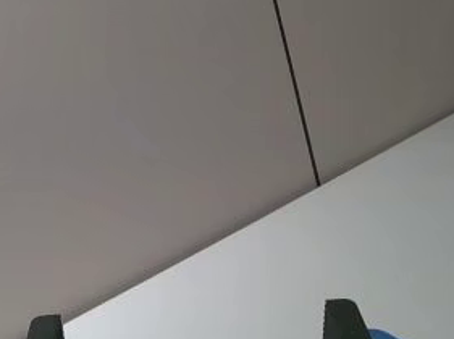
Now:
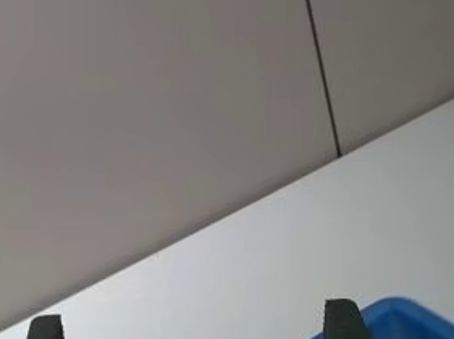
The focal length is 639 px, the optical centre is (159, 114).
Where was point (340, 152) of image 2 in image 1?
[319, 181]
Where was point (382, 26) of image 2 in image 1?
[358, 55]
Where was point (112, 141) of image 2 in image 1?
[93, 173]
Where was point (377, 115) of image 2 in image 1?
[356, 143]
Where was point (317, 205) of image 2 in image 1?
[298, 234]
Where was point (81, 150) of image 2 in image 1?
[62, 183]
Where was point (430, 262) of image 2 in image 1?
[409, 290]
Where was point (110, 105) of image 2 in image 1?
[91, 138]
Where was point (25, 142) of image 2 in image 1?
[5, 176]
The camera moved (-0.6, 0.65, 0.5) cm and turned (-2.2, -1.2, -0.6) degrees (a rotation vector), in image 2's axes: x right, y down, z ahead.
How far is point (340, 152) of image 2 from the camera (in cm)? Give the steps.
In image 1: (319, 181)
Lens distortion: small
Without the rotation = (319, 181) rotated by (2.2, 1.2, 0.6) degrees = (332, 158)
Disparity in x = 332 − 340 = -8 px, too small to triangulate
Depth ≈ 66.1 cm
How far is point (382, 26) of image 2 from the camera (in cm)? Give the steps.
In image 1: (358, 55)
Lens distortion: small
Without the rotation = (358, 55) rotated by (2.2, 1.2, 0.6) degrees = (374, 32)
Disparity in x = 374 − 382 = -8 px, too small to triangulate
Depth ≈ 65.1 cm
